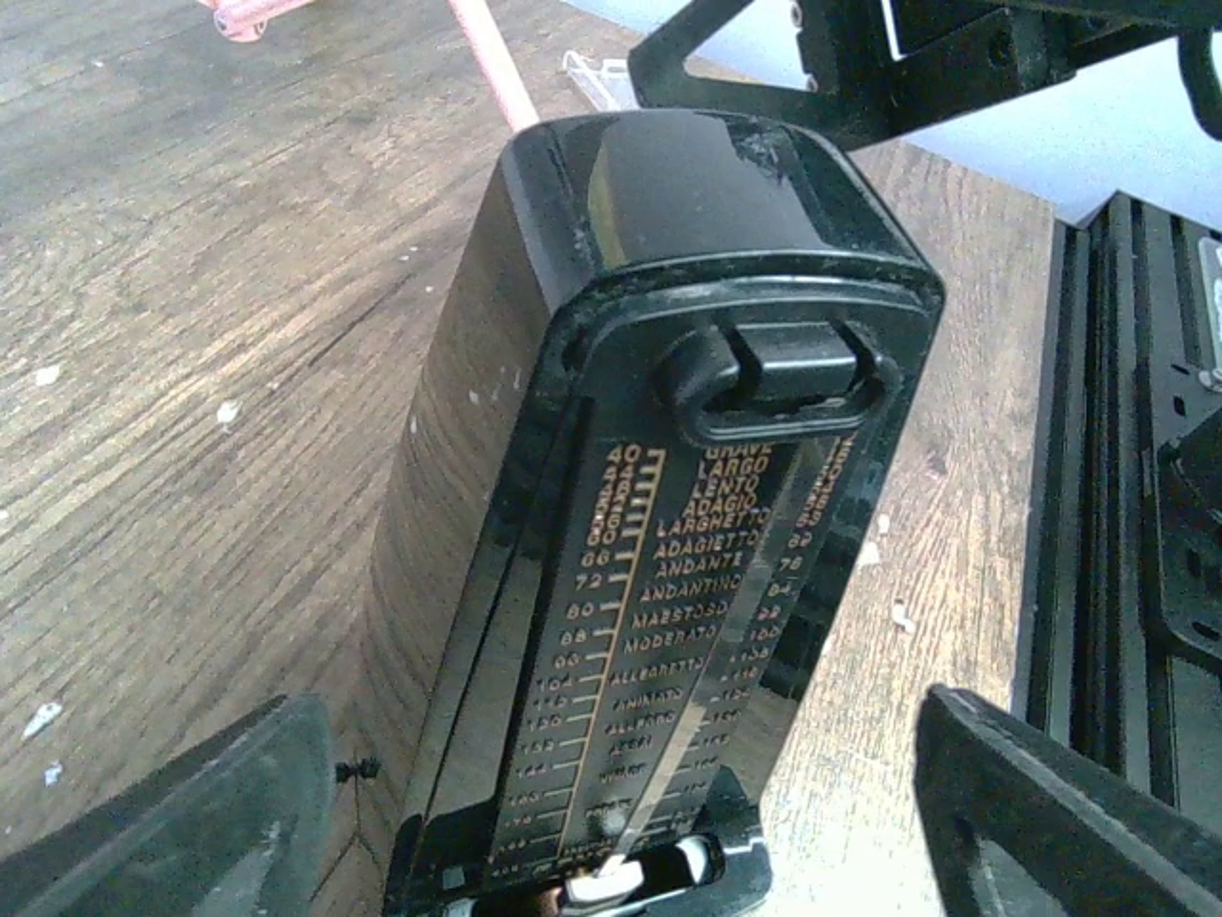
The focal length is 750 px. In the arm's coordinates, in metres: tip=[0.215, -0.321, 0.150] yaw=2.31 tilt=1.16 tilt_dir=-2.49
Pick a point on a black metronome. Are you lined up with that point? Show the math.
Black metronome: pixel (684, 333)
Going straight down, the gripper lands at: (591, 799)
Gap right in the image ≈ -0.005 m (measured parallel to the ground, though from here the point appears right of the landing spot)
Gap up in the image ≈ 0.013 m
Image right, in the arm's axes = (cos(yaw), sin(yaw)) = (cos(2.31), sin(2.31)) = (-0.674, 0.739)
Image up, in the arm's axes = (-sin(yaw), cos(yaw)) = (-0.739, -0.674)
Move = gap right * image right + gap up * image up = -0.005 * (-0.674, 0.739) + 0.013 * (-0.739, -0.674) = (-0.006, -0.012) m
Target = tip + move = (0.215, -0.321) + (-0.006, -0.012) = (0.209, -0.333) m
Distance to move = sqrt((-0.006)^2 + (-0.012)^2) = 0.013 m
Lined up (within 0.02 m)? 0.013 < 0.02, so yes
